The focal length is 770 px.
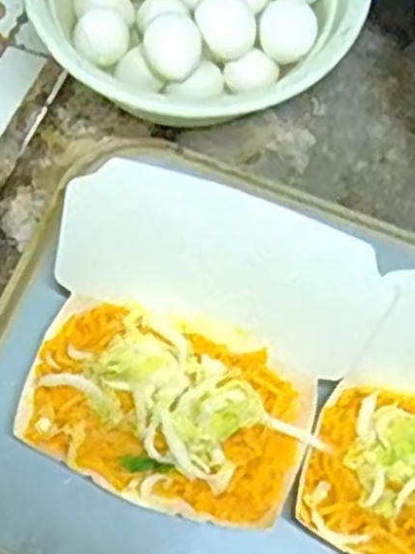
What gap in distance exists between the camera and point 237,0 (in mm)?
602

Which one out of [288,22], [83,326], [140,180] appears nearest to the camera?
[140,180]

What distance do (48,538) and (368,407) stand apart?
0.228 meters

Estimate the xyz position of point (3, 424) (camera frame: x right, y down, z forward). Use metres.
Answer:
(-0.138, 0.100, 0.502)

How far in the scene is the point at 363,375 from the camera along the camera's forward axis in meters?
0.518

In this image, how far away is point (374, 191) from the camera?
632 millimetres

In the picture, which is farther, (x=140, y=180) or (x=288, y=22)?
(x=288, y=22)

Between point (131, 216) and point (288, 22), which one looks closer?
point (131, 216)

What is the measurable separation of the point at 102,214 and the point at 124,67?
172 mm

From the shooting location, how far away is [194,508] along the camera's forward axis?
1.602ft

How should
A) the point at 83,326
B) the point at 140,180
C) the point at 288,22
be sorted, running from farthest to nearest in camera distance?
the point at 288,22 → the point at 83,326 → the point at 140,180

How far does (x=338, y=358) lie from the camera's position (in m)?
0.505

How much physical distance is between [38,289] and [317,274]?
0.204 meters

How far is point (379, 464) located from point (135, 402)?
0.157 meters

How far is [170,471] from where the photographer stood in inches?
19.17

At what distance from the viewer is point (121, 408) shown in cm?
48.5

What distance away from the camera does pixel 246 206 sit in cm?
46.6

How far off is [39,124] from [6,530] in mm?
320

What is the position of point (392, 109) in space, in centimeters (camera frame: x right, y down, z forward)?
(14.8, -13.6, 65.8)

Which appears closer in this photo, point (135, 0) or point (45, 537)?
point (45, 537)

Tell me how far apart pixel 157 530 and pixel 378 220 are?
0.955 ft

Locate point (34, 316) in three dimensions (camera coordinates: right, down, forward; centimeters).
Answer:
(-12.6, 2.9, 54.5)

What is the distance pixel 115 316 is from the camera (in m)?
0.515
